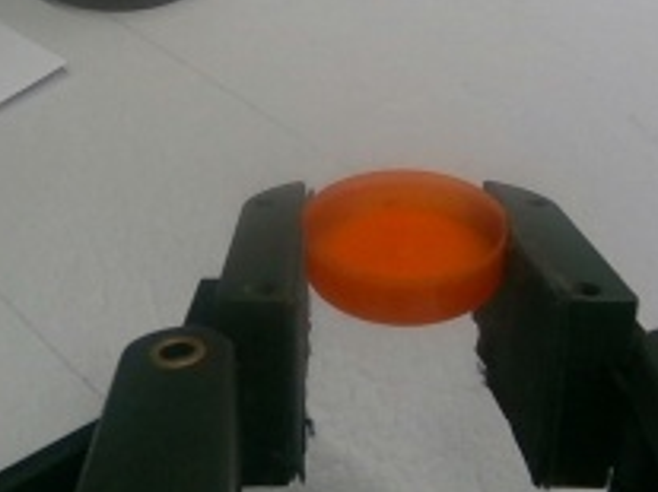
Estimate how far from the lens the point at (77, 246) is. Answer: 6.8 inches
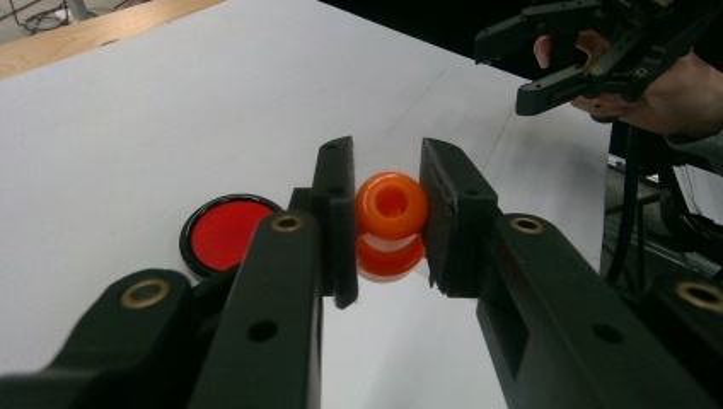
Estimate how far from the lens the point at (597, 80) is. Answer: 9.0 inches
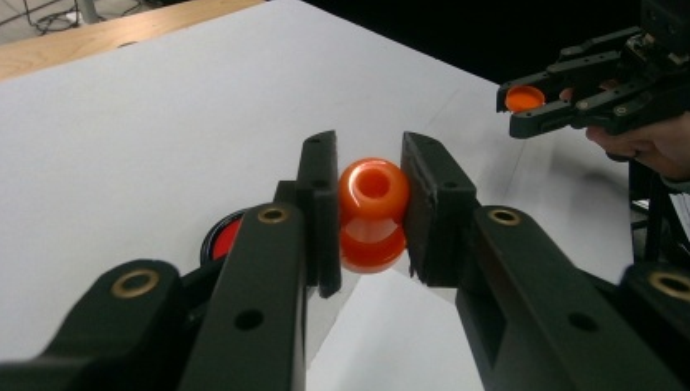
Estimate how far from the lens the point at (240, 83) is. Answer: 13.8 inches
